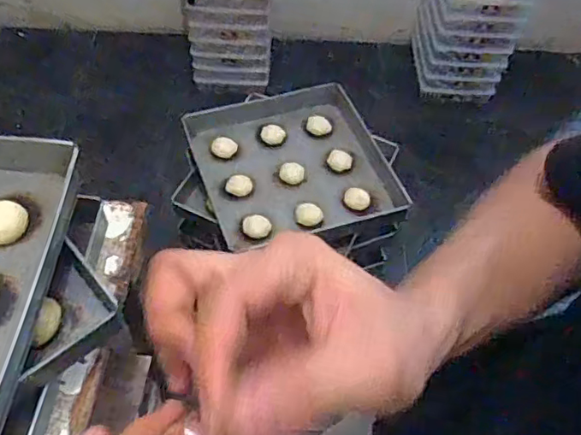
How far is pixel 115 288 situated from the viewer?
0.808 meters

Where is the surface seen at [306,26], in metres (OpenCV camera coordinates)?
(0.061, -0.734, 2.160)

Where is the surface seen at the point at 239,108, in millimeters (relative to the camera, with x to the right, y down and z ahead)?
(-124, -263, 1345)

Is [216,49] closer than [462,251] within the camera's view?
No

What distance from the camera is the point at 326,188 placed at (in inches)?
50.46

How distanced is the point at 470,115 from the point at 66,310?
5.021 ft

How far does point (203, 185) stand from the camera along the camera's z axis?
129.1 cm

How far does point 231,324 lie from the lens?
8.18 inches

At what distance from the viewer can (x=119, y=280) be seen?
0.822m

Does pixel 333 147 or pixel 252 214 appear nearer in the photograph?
pixel 252 214

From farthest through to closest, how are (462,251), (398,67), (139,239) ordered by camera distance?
(398,67) > (139,239) > (462,251)

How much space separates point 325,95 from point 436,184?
55.0 centimetres

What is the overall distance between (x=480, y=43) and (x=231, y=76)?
866 millimetres

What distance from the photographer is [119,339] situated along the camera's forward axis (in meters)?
0.759

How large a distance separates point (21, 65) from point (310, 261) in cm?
213.6

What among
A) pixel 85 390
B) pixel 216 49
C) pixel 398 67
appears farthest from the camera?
pixel 398 67

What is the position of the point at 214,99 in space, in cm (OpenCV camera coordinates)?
(-29.1, -45.1, 213.5)

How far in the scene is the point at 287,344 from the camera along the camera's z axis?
0.698 feet

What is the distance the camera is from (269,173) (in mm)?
1303

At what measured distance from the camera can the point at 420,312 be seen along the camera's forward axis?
10.10 inches

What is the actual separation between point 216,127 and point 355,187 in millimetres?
359

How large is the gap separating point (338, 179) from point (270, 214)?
19.0cm

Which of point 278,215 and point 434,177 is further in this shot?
point 434,177
